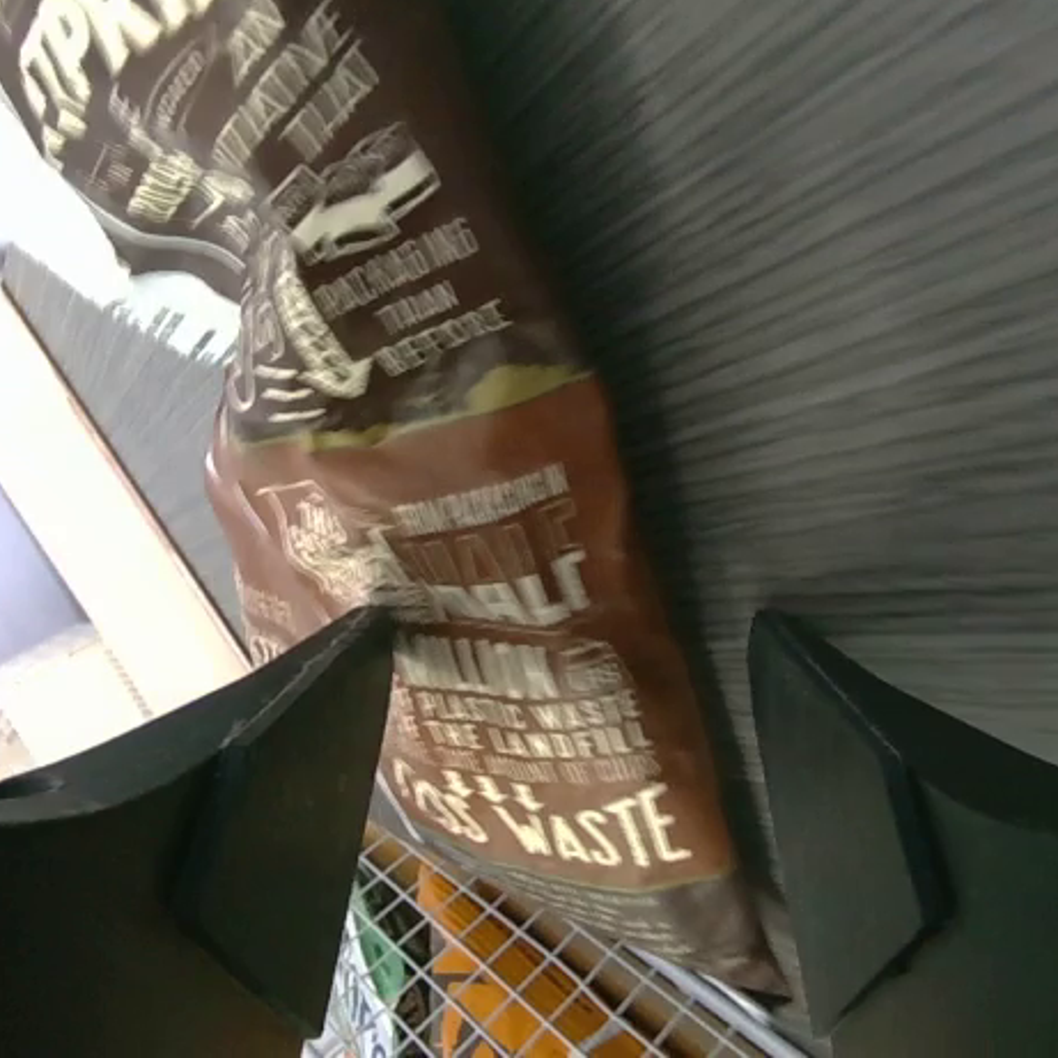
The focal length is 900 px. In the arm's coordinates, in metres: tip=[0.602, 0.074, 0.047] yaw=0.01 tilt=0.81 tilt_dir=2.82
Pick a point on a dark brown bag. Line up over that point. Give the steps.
Dark brown bag: at (444, 416)
Going straight down, the gripper lands at: (567, 614)
Offset right in the picture ~ -0.007 m
Offset up in the picture ~ 0.042 m
Picture right, in the arm's axes = (cos(yaw), sin(yaw)) = (cos(0.01), sin(0.01)) = (1.000, 0.010)
Picture up, in the arm's axes = (-sin(yaw), cos(yaw)) = (-0.010, 1.000)
Move = offset right * picture right + offset up * picture up = -0.007 * (1.000, 0.010) + 0.042 * (-0.010, 1.000) = (-0.007, 0.042) m
Target = tip + move = (0.602, 0.074) + (-0.007, 0.042) = (0.595, 0.116) m
Length of the move = sqrt((-0.007)**2 + 0.042**2) = 0.043 m
Lined up before moving (within 0.02 m)? 0.043 >= 0.02, so no
